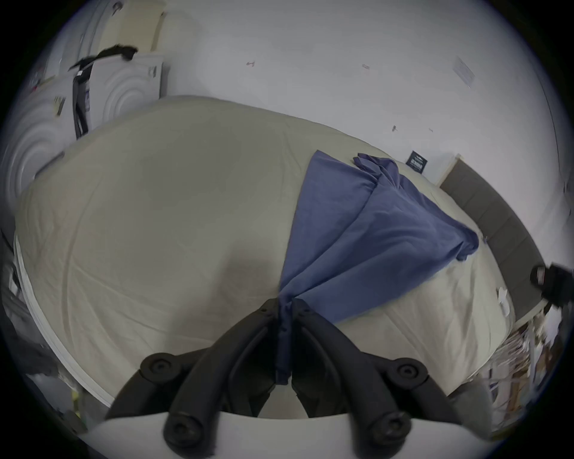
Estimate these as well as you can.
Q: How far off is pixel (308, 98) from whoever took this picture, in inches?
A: 31.5 inches from the camera.
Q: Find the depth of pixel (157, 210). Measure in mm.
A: The camera is 164 millimetres from pixel (157, 210).
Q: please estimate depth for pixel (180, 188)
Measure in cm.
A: Looks like 19.8 centimetres.
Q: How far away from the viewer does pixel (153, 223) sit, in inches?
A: Close to 6.0 inches.
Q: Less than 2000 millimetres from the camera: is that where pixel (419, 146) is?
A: Yes.
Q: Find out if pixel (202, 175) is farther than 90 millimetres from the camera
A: Yes.
